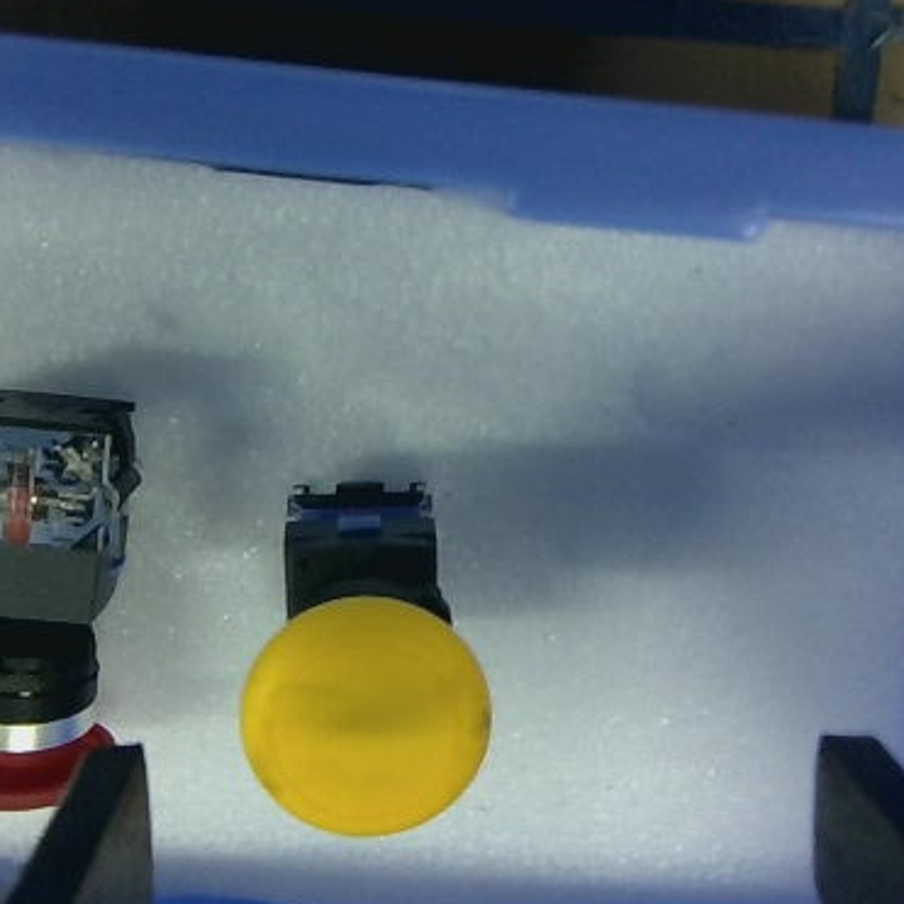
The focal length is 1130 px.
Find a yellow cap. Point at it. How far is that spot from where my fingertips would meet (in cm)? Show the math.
Where the fingertips would meet: pixel (474, 772), depth ≈ 16.0 cm
Yellow cap: pixel (366, 698), depth ≈ 17.6 cm
Ahead = object depth - fingertip depth = 17.6 - 16.0 = 1.6 cm
Right of the fingertips ≈ -1.6 cm
Down from the fingertips ≈ -0.6 cm
Distance = sqrt(ahead^2 + right^2 + down^2) = sqrt(1.6^2 + (-1.6)^2 + (-0.6)^2) = 2.3 cm
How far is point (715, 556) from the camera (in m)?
0.252
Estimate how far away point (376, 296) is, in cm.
23.8
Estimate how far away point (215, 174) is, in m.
0.235
